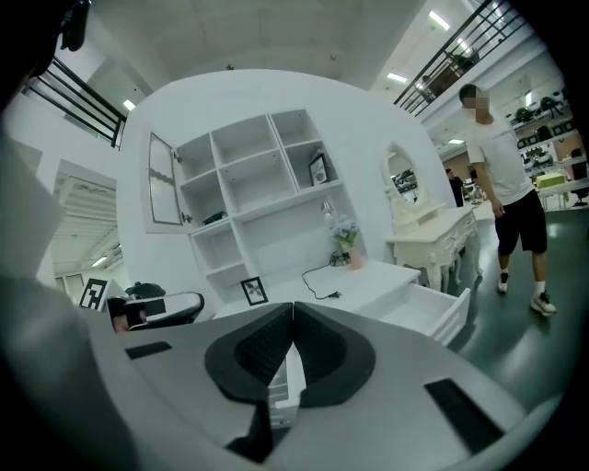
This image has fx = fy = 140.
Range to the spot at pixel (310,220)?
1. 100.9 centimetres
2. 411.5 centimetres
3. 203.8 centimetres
1
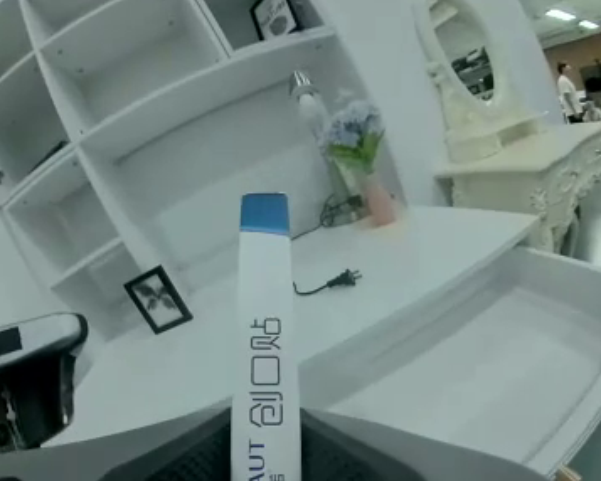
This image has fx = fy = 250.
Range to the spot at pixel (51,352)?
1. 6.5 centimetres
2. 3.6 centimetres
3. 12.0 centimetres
3
